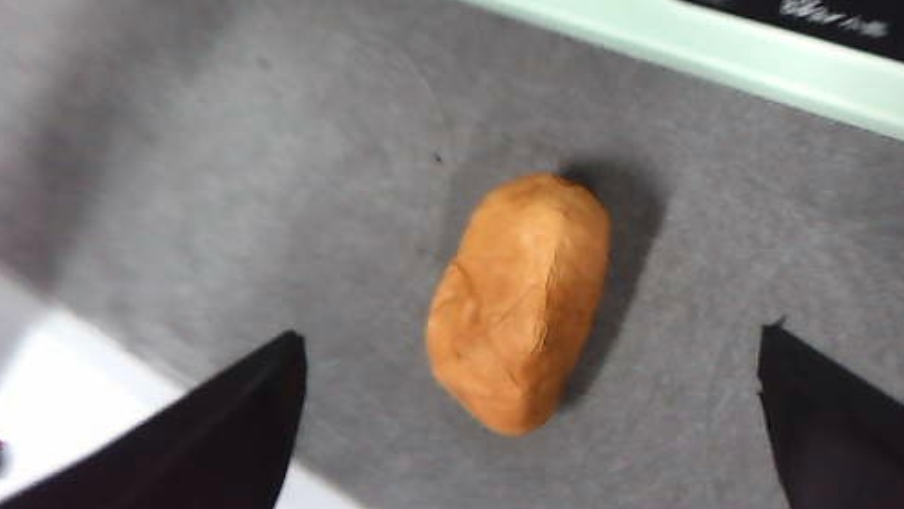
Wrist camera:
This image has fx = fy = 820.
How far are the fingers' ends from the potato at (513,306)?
15.3 centimetres
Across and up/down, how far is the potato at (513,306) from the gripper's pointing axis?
0.6 centimetres left, 7.4 centimetres down
